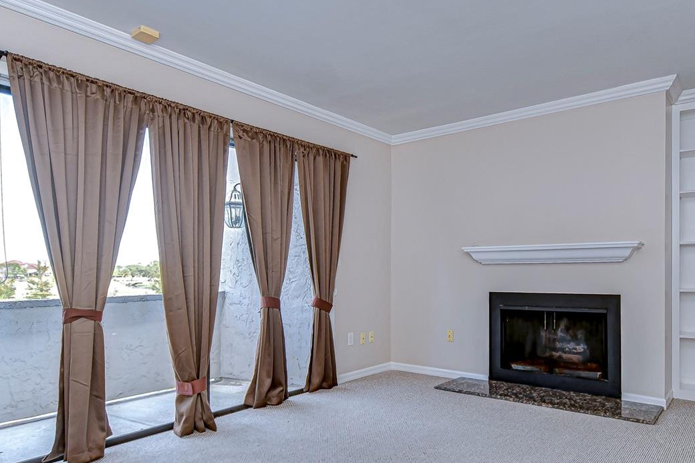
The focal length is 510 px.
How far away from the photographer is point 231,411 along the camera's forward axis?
3.81m

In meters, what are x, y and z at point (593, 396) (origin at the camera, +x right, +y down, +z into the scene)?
(1.95, 1.31, 3.86)

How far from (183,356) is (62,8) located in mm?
2135

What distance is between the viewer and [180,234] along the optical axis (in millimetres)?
3487

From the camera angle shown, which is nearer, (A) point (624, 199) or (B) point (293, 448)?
(B) point (293, 448)

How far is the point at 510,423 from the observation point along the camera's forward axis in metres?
3.37

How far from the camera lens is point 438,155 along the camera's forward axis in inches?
202

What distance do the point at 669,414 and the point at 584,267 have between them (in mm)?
1256

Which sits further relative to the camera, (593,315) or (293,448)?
(593,315)

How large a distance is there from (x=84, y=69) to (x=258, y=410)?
2527 mm

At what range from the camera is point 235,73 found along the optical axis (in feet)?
12.8

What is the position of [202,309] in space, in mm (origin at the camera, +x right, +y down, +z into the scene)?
(-968, 533, 3549)

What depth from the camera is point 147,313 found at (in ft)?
11.7

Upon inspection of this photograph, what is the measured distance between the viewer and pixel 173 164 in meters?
3.46

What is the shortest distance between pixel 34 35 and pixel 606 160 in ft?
13.1

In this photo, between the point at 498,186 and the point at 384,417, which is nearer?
the point at 384,417

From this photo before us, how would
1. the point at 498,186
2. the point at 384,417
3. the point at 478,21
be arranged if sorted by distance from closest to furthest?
the point at 478,21, the point at 384,417, the point at 498,186

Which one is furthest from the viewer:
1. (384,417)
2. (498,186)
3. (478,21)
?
(498,186)

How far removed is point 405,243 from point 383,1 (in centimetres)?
285

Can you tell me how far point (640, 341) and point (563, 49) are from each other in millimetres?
2295

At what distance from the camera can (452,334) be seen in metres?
4.87

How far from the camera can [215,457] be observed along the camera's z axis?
292cm

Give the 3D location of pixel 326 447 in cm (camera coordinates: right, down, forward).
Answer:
(-12, 129, 303)
